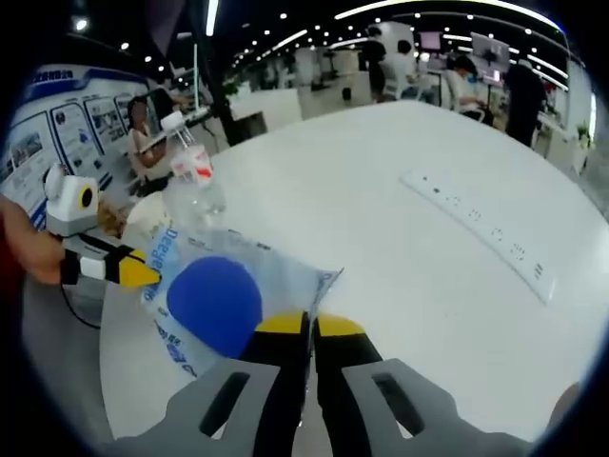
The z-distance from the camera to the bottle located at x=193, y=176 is twenty-five centimetres.
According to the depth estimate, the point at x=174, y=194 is forty-two centimetres from the camera.
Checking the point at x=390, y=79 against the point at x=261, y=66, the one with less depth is the point at x=390, y=79.
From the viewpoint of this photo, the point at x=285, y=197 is thirty-one centimetres away.
